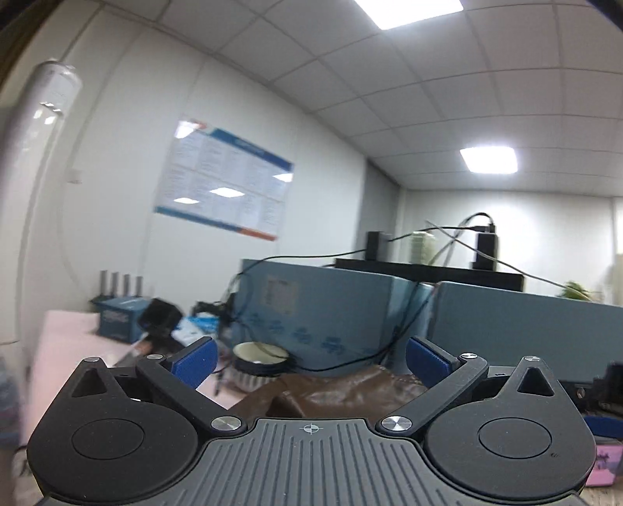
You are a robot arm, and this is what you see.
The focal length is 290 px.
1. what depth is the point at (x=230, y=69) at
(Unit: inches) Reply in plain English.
From where the picture was taken, the point at (x=230, y=69) is about 76.5 inches away.
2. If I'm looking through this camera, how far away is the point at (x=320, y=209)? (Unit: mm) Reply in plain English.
The range from the camera to the point at (x=320, y=209) is 2927 millimeters.
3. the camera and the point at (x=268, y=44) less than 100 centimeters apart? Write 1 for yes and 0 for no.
0
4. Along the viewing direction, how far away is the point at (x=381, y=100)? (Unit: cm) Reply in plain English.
Seen from the camera, the point at (x=381, y=100) lies at a depth of 222.8 centimeters.
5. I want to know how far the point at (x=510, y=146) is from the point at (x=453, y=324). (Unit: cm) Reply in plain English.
The Euclidean distance from the point at (x=510, y=146) to the point at (x=453, y=324) measures 299.0 centimeters.
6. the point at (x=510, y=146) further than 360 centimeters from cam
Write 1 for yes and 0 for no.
0
